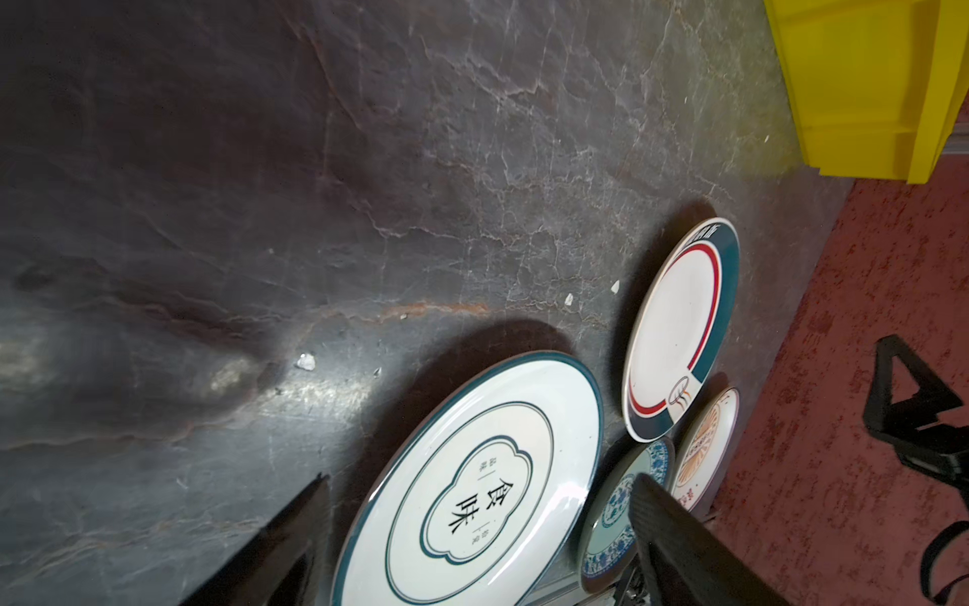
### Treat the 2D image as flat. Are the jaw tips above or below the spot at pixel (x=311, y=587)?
above

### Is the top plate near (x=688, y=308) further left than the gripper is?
no

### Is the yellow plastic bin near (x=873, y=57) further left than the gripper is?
no

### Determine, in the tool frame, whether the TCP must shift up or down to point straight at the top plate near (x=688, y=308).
down

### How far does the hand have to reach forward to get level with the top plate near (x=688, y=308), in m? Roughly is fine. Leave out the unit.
0.21

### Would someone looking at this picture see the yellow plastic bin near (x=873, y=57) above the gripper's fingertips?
yes

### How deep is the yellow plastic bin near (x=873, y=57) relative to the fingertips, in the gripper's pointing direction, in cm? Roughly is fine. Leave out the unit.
24

